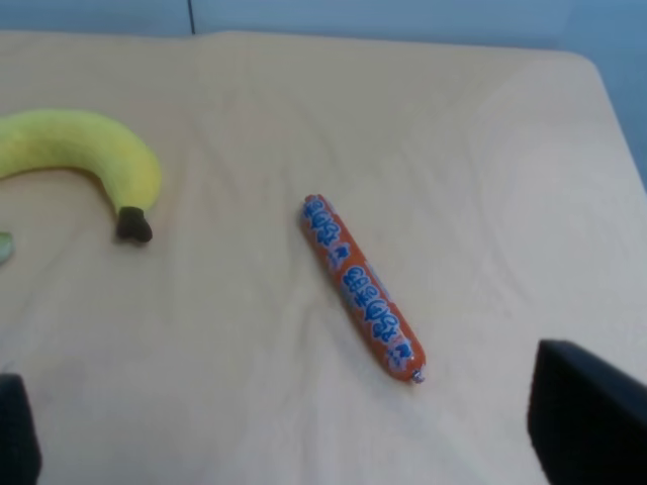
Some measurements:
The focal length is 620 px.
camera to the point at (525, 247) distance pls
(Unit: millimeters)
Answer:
Maybe 498 millimeters.
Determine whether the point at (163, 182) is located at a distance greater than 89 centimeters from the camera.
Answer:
Nope.
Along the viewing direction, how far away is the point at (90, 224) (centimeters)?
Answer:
Its depth is about 49 centimeters.
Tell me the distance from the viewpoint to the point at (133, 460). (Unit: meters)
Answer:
0.38 meters from the camera.
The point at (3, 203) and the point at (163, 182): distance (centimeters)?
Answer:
Estimated: 12 centimeters.
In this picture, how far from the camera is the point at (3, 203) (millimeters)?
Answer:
The point at (3, 203) sits about 494 millimeters away.
